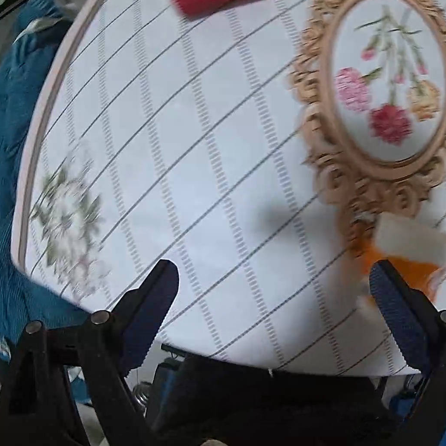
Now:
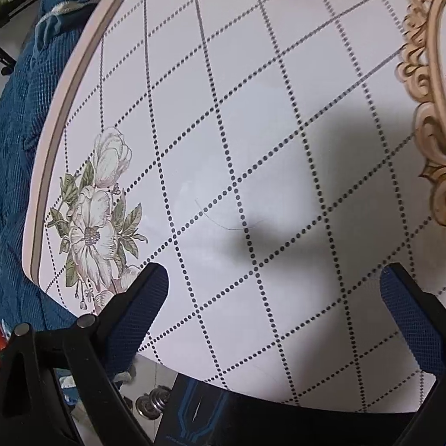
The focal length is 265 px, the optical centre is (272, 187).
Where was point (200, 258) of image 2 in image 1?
[142, 232]
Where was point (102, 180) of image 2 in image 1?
[73, 178]
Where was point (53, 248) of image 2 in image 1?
[36, 236]
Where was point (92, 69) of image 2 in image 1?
[64, 89]
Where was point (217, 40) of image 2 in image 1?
[154, 65]
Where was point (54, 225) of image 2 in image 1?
[37, 216]
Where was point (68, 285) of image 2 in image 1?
[48, 265]
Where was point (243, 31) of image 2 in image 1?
[172, 58]
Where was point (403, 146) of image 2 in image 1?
[290, 139]
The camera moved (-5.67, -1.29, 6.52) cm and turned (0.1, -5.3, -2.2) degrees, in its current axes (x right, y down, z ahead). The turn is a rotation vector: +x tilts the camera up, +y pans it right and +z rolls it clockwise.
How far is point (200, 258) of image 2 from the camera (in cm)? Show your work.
Match in image 1: (142, 232)
Lens distortion: too large to triangulate
Estimated depth ~ 19.1 cm
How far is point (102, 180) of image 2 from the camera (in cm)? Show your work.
Match in image 1: (73, 178)
Lens distortion: too large to triangulate
Estimated depth ~ 20.4 cm
